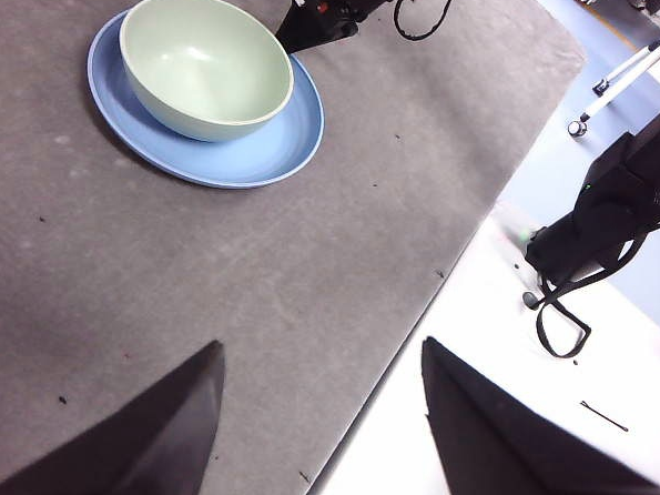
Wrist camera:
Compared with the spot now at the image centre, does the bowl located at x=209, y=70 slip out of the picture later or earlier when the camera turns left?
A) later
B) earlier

A

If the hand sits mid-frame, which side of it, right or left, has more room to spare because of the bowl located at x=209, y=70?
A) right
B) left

A

